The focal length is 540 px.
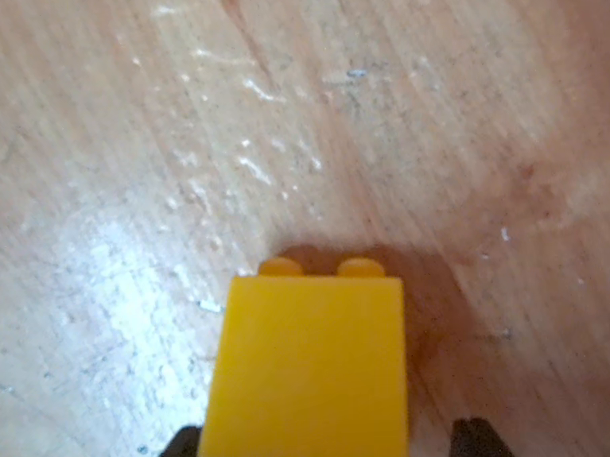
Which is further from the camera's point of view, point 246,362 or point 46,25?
point 46,25

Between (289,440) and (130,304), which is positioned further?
(130,304)

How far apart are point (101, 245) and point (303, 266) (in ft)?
0.146

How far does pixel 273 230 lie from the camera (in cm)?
11.4

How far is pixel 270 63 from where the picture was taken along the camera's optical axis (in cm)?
10.9

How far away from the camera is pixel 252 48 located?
10.9 cm

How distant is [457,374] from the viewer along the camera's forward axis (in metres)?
0.113

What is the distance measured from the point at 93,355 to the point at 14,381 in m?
0.020

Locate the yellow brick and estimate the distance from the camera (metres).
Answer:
[312, 385], 0.089 metres

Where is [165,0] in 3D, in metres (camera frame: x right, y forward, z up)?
(-0.030, 0.110, 0.046)

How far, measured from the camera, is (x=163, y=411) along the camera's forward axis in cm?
12.4

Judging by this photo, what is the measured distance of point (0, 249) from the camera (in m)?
0.125

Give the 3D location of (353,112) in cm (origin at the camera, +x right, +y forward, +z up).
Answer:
(1.0, 10.8, 2.3)

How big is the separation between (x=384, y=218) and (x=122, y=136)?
5.8cm

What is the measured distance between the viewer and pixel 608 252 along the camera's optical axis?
10.5 centimetres

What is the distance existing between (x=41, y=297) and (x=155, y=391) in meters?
0.032

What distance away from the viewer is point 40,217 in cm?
12.2
